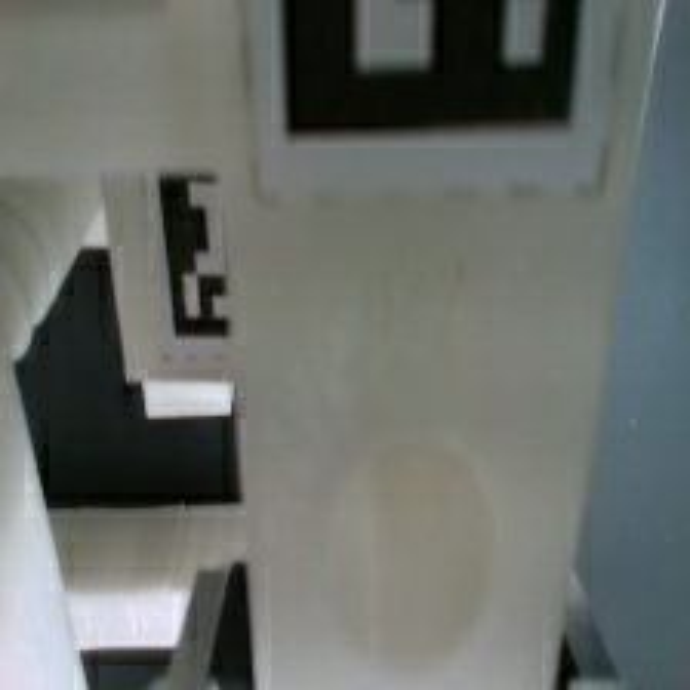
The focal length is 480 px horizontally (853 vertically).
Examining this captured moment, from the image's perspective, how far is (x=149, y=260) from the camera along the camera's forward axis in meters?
0.08

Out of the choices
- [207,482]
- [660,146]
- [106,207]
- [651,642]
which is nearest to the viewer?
[106,207]

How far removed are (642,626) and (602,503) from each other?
0.07 metres

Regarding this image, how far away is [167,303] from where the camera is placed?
0.08 metres

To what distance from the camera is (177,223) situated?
79mm

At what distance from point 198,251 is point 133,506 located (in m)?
0.18

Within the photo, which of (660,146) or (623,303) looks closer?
(660,146)

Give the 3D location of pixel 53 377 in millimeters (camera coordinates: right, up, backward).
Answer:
(-128, -9, -212)

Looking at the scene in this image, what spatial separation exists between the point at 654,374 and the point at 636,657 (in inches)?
4.50

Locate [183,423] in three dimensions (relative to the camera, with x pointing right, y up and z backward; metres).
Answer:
(-0.076, -0.022, -0.222)

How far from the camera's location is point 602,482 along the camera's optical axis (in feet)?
0.79

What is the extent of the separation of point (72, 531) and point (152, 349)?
0.19 meters

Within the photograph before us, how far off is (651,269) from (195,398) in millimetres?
187

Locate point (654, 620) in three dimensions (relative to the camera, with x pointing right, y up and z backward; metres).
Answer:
(0.170, -0.088, -0.272)

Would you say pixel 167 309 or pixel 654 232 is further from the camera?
pixel 654 232

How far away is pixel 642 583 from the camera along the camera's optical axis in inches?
10.35

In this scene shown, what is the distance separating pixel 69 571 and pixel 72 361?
7.1cm

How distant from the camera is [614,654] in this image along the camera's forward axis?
28.0 cm

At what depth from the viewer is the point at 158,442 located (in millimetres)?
225

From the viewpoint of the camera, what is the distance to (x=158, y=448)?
226 millimetres

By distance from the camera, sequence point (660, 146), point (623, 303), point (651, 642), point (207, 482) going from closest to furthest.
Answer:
point (660, 146)
point (623, 303)
point (207, 482)
point (651, 642)

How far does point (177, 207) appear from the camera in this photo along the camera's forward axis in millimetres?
78

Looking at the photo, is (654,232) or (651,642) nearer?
(654,232)
